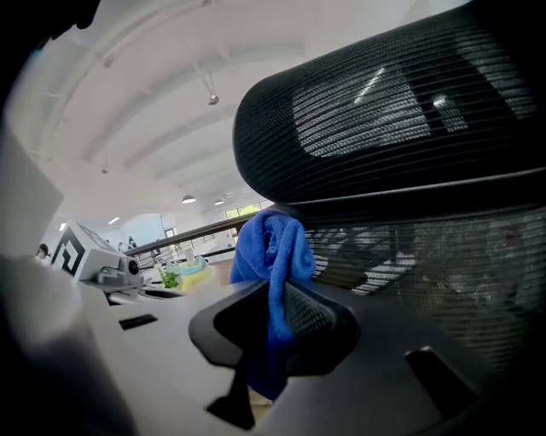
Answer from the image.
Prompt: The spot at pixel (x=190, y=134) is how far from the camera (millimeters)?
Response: I'd say 2837 mm.

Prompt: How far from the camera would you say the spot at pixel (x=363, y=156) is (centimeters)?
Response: Approximately 6.1 cm.

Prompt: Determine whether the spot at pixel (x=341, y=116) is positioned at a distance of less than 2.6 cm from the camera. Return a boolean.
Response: false

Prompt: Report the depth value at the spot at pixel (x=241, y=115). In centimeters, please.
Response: It's roughly 8.6 cm from the lens.

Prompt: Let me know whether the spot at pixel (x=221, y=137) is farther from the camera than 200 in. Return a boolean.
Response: false

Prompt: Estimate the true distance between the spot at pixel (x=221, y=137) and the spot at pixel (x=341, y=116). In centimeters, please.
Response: Estimated: 444.3 cm.

